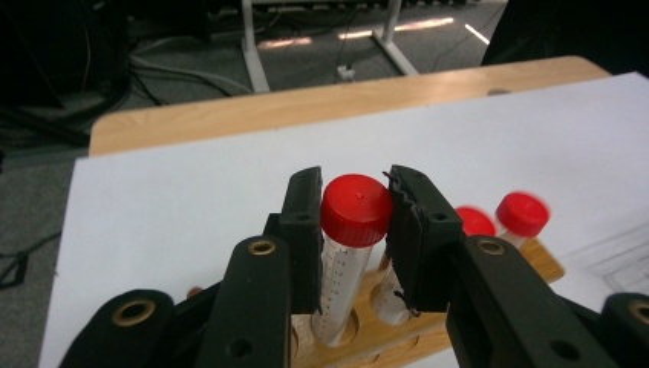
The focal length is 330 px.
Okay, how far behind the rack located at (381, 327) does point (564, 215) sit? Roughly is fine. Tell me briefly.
Roughly 17 centimeters farther from the camera.

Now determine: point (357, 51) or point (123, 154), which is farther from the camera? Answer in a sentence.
It's point (357, 51).

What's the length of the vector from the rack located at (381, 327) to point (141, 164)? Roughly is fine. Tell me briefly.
Estimated: 28 centimeters.

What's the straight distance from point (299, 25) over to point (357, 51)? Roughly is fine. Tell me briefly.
Straight line: 41 centimeters.

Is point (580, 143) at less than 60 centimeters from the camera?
Yes.

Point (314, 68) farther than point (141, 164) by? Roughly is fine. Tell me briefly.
Around 131 centimeters deeper.

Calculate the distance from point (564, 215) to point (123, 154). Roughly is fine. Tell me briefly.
Straight line: 44 centimeters.

